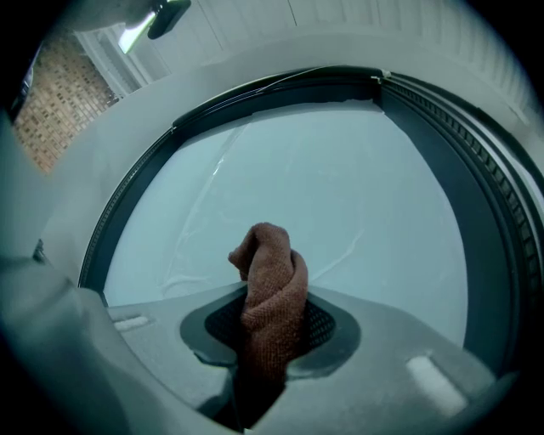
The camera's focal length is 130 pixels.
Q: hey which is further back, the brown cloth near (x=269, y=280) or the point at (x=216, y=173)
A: point at (x=216, y=173)
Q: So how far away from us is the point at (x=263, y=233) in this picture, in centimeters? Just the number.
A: 7.4
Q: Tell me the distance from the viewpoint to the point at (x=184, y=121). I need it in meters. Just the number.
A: 0.433
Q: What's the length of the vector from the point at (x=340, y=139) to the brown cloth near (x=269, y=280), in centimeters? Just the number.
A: 24.7
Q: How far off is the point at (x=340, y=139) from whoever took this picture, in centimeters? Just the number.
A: 19.3
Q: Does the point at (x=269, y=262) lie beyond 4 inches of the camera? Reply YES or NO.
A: NO
